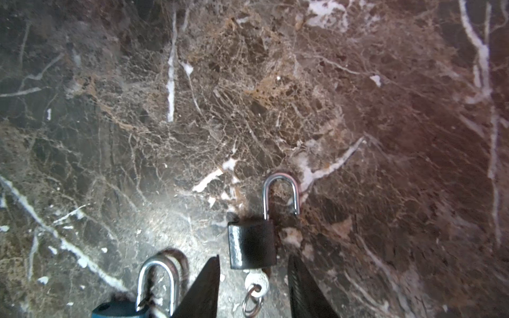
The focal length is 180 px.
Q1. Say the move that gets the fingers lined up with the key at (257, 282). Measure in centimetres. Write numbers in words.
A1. right: zero centimetres, down: four centimetres

